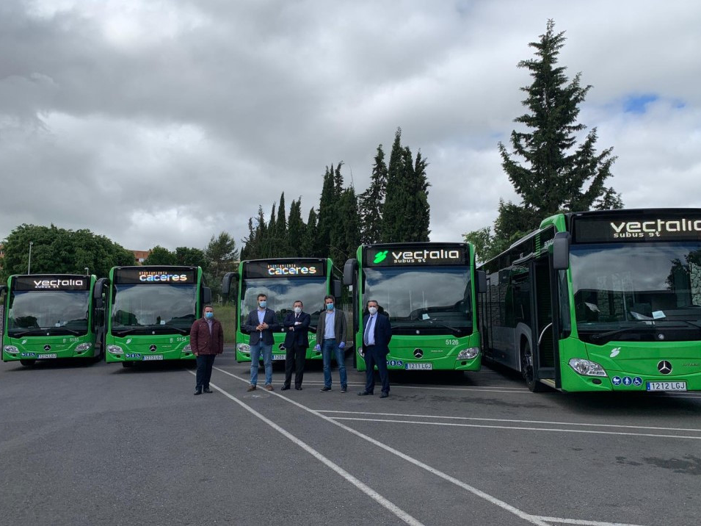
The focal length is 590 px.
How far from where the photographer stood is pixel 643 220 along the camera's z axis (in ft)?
28.9

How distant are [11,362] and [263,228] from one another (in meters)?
50.3

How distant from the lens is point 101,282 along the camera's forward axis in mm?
17547

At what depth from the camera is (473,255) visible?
12847 millimetres

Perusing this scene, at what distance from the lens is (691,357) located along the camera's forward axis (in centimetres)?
818

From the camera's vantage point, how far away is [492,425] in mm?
8089

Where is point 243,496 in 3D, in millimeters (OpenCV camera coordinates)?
(-892, 1942, 4947)

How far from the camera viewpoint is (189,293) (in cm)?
1667

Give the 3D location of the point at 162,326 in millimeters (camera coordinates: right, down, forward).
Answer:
(-5056, 1710, 16008)

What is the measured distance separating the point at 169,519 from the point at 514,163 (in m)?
28.6

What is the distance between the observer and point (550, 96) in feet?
98.9

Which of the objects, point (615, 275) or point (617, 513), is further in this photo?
point (615, 275)

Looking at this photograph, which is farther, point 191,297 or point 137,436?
point 191,297

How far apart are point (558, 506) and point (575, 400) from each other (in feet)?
20.3

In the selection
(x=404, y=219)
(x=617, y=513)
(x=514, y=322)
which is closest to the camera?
(x=617, y=513)

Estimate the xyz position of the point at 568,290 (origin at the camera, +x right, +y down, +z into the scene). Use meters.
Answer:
(3.21, 0.41, 8.70)

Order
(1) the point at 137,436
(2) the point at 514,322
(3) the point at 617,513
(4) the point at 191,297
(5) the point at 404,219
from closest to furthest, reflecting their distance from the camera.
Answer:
(3) the point at 617,513, (1) the point at 137,436, (2) the point at 514,322, (4) the point at 191,297, (5) the point at 404,219

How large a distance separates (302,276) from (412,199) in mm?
23914

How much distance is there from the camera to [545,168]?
29.9m

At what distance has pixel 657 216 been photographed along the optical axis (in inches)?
347

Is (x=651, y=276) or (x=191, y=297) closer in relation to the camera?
(x=651, y=276)

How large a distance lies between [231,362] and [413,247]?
10.1m

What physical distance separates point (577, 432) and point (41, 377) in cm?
1382
